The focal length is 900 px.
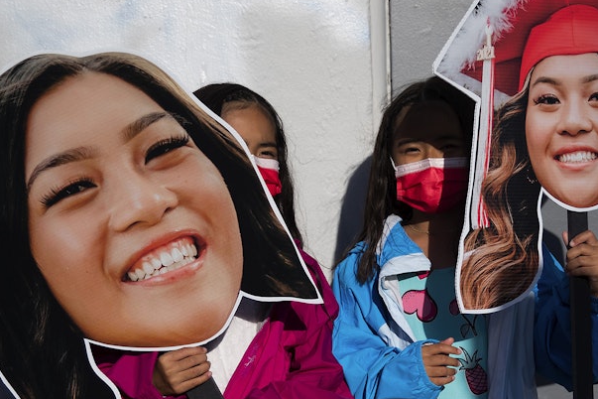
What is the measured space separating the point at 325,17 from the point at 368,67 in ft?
0.68

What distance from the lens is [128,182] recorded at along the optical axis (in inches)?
84.7

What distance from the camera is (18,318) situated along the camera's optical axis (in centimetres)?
218

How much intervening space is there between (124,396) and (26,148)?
65 cm

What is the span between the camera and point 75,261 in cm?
215

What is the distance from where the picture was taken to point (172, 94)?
2233 millimetres

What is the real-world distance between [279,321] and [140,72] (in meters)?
0.72

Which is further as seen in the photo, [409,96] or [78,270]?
[409,96]

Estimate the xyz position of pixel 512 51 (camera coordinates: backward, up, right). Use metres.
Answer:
(-2.27, 0.37, 0.53)

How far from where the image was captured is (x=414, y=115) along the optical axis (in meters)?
2.49

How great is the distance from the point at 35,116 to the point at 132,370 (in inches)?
25.8

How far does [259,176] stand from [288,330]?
1.39 ft

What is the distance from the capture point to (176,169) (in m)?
2.18

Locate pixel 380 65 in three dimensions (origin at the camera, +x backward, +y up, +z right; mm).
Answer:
(-2908, 428, 259)

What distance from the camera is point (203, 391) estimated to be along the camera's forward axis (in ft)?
6.88

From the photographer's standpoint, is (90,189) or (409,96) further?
(409,96)

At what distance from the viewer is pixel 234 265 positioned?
2200 millimetres

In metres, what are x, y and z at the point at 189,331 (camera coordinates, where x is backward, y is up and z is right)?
(-2.14, -0.31, -0.26)

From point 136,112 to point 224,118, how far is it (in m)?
0.30

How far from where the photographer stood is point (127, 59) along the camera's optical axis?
2.23m
